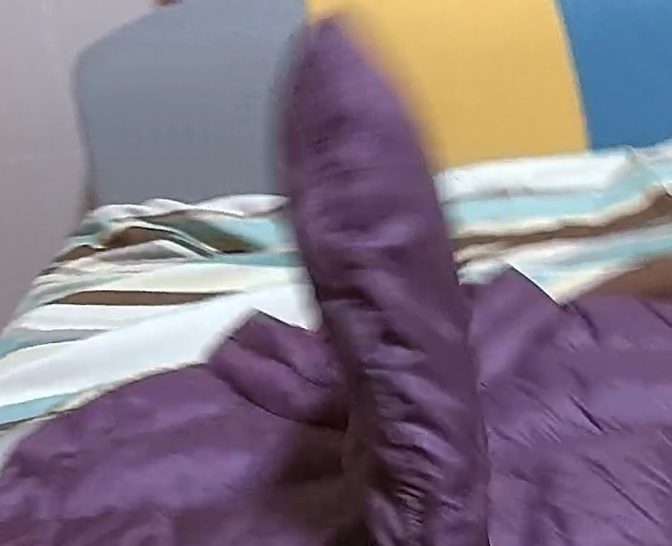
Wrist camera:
depth order pixel (116, 284) vs pixel (262, 464) - farther - pixel (116, 284)
additional distance pixel (494, 67) beyond pixel (217, 539) - 0.634 m
range pixel (262, 464) to pixel (632, 462) - 0.156 m
pixel (242, 207) camera range - 0.820 m
